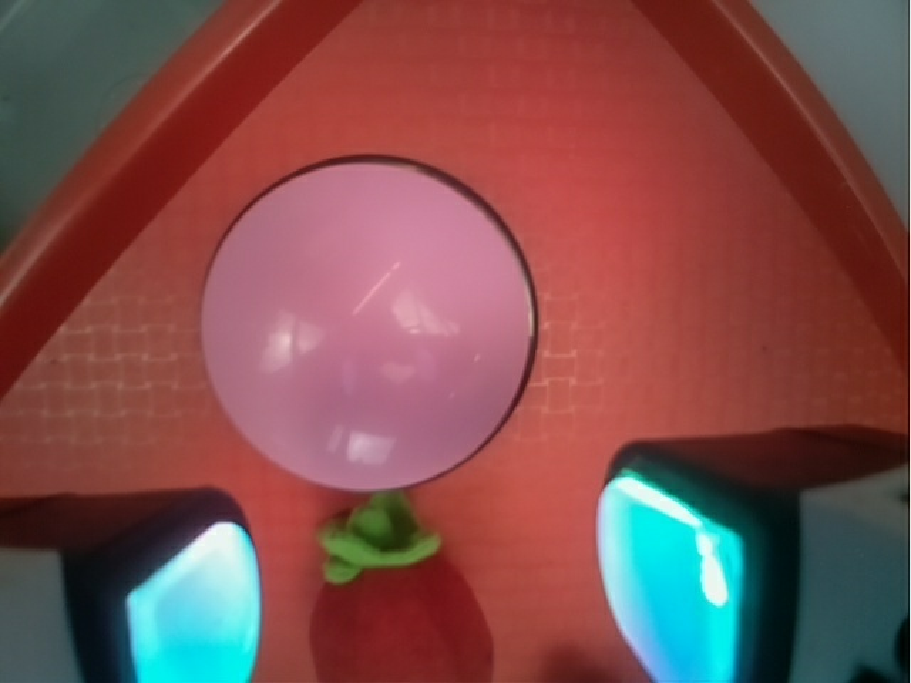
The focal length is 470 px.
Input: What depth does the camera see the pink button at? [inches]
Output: approximately 4 inches
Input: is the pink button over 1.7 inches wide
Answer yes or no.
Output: yes
